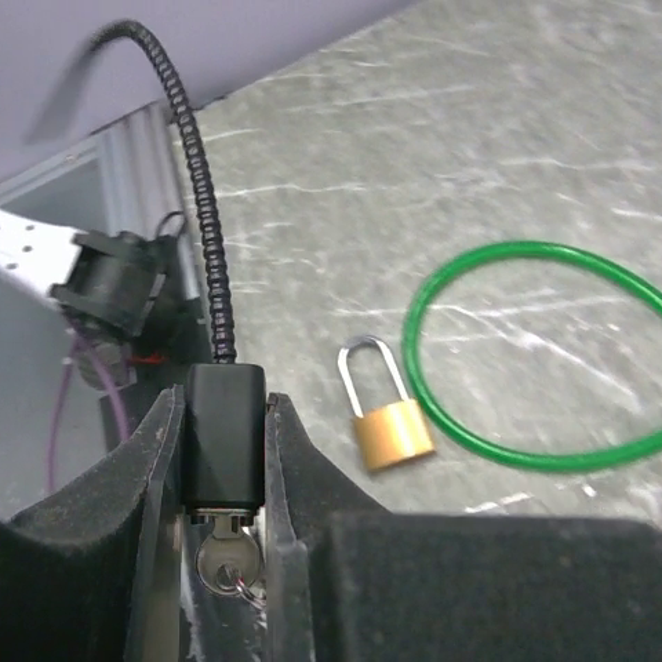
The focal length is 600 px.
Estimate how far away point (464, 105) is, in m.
0.58
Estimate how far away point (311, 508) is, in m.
0.08
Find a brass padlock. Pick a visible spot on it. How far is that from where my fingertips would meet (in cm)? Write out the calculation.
Where the fingertips would meet: at (231, 403), depth ≈ 14.9 cm
Brass padlock: at (392, 433), depth ≈ 47.9 cm
Forward = object depth - fingertip depth = 47.9 - 14.9 = 33.0 cm
Right of the fingertips ≈ 11.6 cm
Down from the fingertips ≈ 6.6 cm
Distance = √(forward² + right² + down²) = √(33.0² + 11.6² + 6.6²) = 35.6 cm
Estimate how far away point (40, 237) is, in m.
0.48
